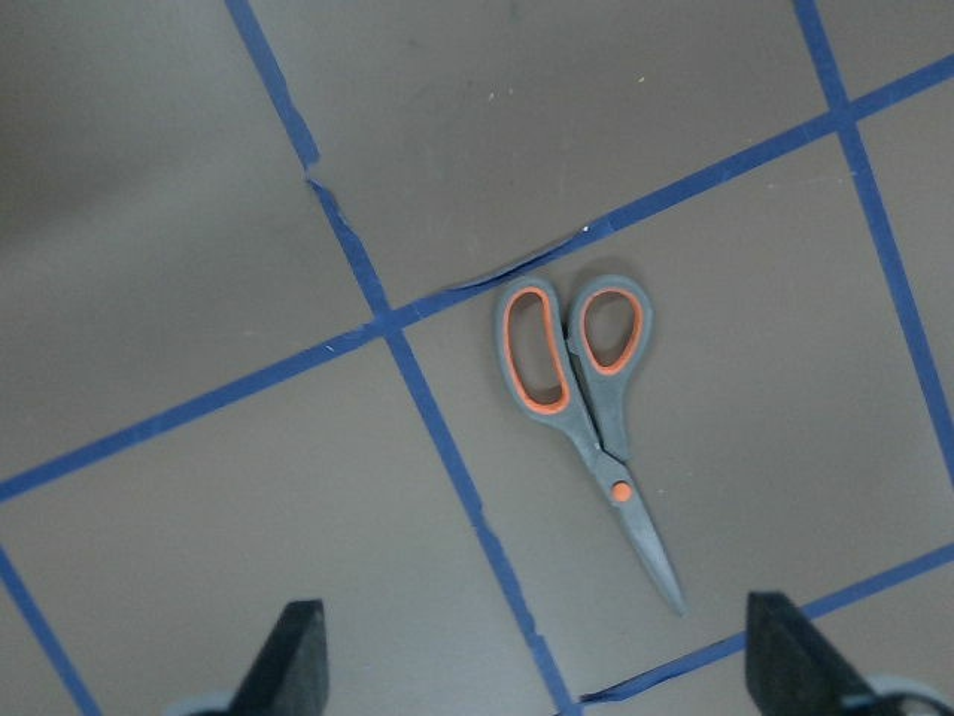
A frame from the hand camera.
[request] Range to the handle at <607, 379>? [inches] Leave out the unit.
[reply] 13.4
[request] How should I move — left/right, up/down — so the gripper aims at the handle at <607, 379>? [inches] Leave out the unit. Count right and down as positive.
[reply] (1.9, -1.2)
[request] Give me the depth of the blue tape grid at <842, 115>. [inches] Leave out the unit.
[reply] 13.0
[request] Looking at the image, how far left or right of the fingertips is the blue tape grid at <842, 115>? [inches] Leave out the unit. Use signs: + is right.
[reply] 6.3
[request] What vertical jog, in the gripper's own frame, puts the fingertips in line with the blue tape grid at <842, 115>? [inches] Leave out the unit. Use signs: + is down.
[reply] -6.2
